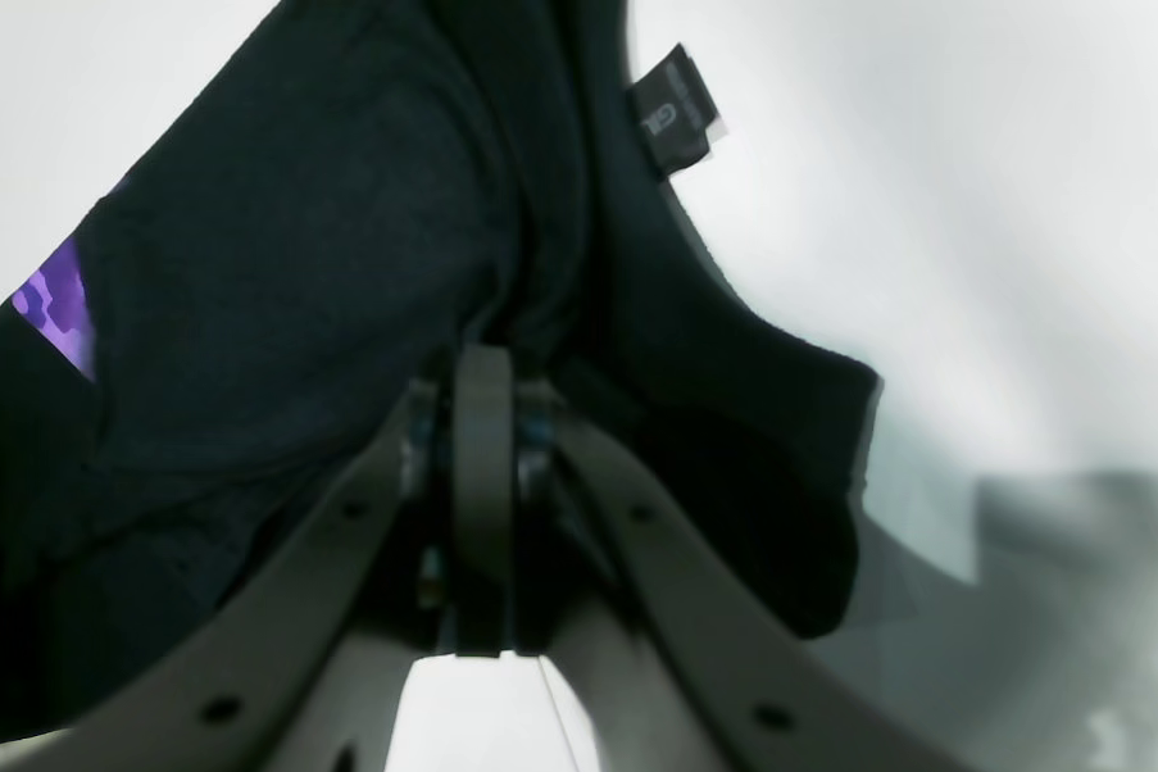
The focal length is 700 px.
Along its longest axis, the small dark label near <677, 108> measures 2.6cm.
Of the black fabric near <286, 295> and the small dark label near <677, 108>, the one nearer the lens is the small dark label.
